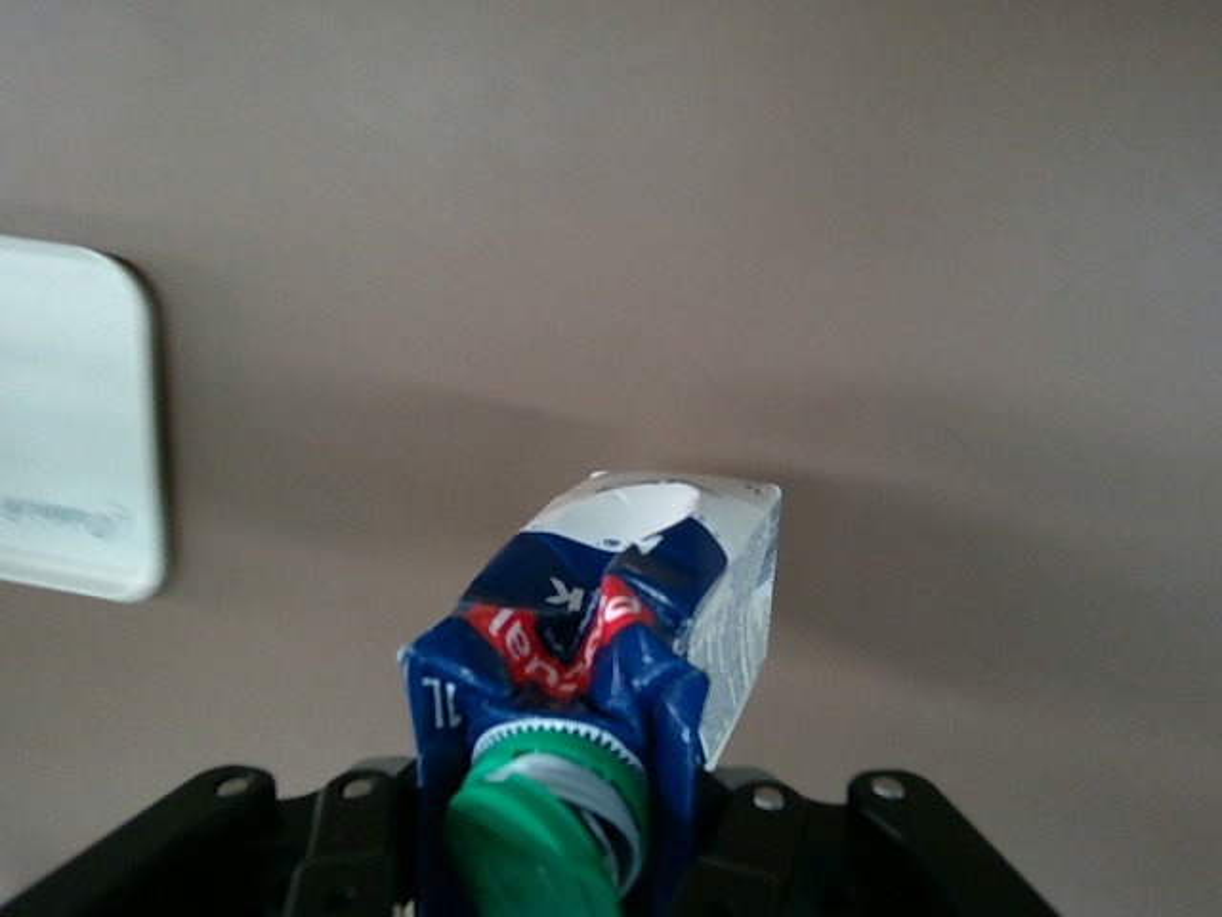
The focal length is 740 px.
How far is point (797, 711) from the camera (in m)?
0.445
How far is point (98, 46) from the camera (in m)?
0.387
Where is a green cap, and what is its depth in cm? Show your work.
Position in the image: (527, 854)
Opposite edges: (445, 818), (646, 818)
Span in pixels = 646 − 445 = 201 px
Physical span ≈ 3.0 cm
Distance = focal length × physical span / span in pixels = 740 × 3.0 / 201 = 11.0 cm
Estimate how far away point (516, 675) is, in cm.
13.2
